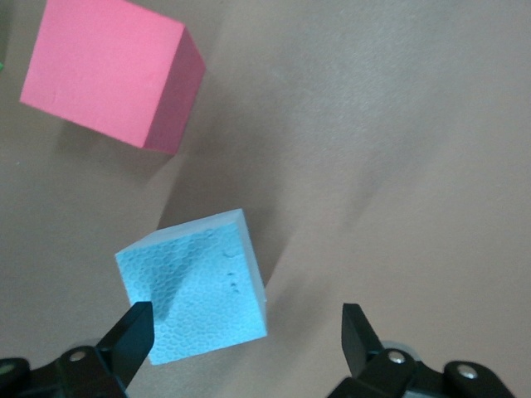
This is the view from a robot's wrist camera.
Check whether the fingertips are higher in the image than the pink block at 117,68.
nope
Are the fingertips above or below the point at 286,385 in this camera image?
above
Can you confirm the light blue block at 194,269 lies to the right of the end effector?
nope
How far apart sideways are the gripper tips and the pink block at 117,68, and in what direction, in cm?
left: 6 centimeters
